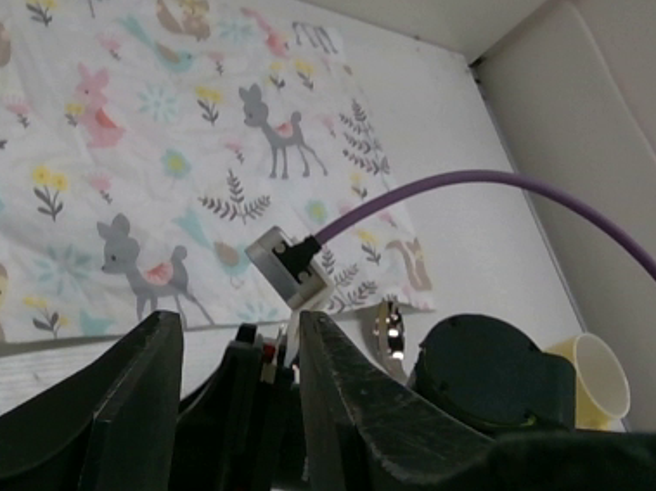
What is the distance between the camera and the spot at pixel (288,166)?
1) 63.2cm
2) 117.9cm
1

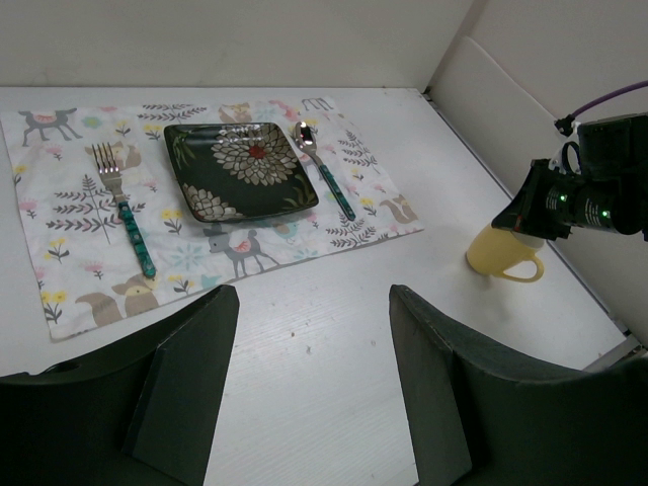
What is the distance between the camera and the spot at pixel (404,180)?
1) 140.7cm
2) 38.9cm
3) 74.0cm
3

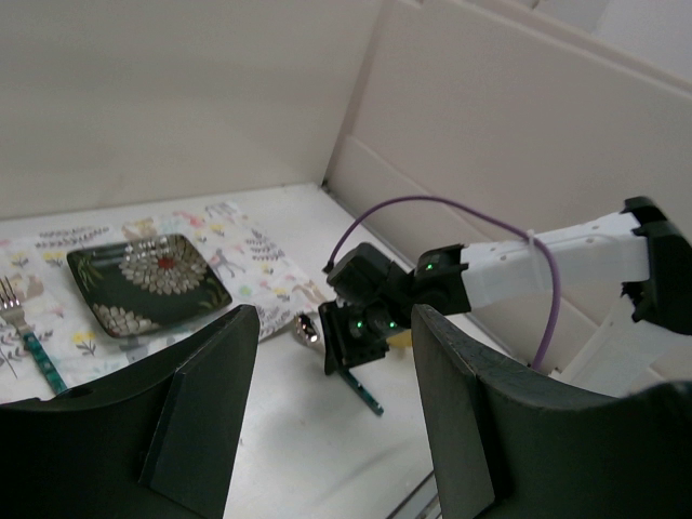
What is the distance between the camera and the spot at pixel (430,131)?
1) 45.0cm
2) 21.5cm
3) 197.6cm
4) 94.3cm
4

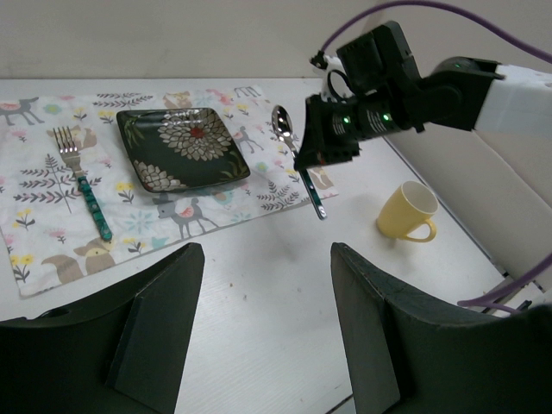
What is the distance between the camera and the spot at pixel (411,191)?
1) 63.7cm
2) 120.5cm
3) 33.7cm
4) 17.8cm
1

